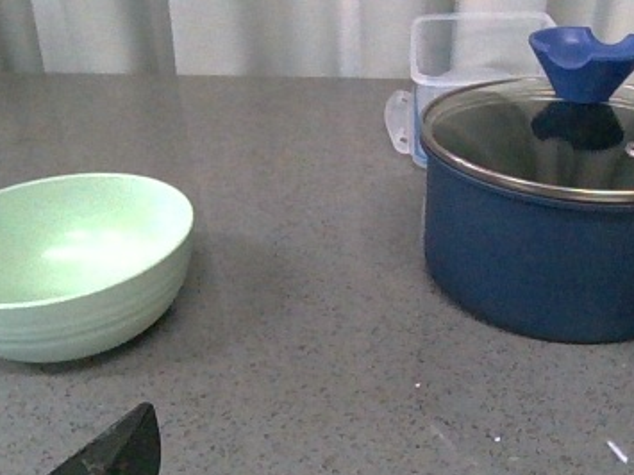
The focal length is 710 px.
The dark blue pot seen at (575, 247) is located 249 millimetres from the end effector's fingertips.
